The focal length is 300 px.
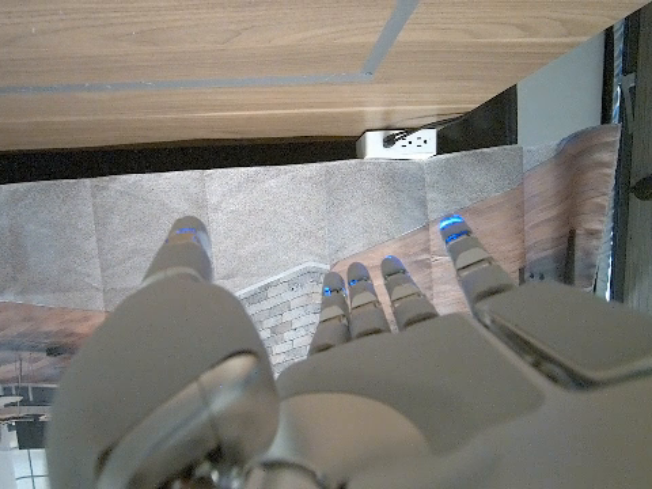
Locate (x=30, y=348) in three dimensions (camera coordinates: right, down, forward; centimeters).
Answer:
(-57.7, 18.6, 51.3)

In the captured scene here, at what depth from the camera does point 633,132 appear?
5.341ft

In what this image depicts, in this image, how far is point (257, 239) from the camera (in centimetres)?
58.2

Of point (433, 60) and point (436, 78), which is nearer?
point (433, 60)

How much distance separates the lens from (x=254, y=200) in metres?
0.58

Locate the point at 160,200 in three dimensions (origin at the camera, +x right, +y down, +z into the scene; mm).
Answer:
(-316, -77, 542)

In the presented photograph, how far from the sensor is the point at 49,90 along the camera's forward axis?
0.33m

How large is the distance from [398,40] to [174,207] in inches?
17.42

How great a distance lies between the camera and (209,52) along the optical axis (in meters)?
0.30

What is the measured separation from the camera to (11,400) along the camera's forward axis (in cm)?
51.1

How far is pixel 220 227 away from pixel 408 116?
385mm

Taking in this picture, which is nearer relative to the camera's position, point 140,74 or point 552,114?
point 140,74

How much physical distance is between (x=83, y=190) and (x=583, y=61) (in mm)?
2154

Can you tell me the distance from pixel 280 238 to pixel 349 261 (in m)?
0.15

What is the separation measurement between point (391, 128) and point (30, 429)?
90.1cm

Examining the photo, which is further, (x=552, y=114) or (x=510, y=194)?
(x=552, y=114)

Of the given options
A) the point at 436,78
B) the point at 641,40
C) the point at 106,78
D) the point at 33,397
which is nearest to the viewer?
the point at 106,78

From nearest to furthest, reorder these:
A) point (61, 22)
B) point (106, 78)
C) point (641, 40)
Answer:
point (61, 22)
point (106, 78)
point (641, 40)

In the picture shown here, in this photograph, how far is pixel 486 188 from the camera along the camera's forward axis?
685 millimetres

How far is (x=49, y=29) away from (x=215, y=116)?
0.23m

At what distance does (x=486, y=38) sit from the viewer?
1.118 ft

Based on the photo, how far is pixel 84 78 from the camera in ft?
1.04

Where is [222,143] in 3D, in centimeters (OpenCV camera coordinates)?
(-21.4, -18.8, 59.9)
